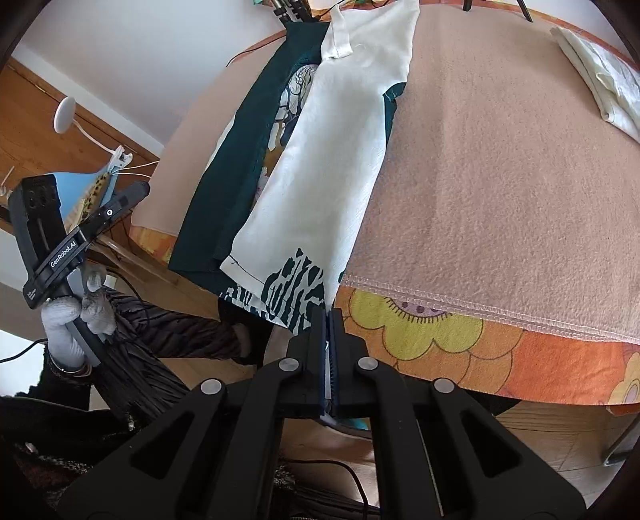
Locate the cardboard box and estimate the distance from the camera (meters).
Not visible

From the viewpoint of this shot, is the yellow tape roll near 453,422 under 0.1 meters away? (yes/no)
Not in the image

Work out how far the garment near 336,160 is from the camera's viewpoint.
0.181 meters

What's the as-the-crow-flies distance from the spot at pixel 189,168 to the spot at pixel 493,227?
0.410 meters

What is the distance between the camera and the peach blanket near 500,180?
0.131 meters

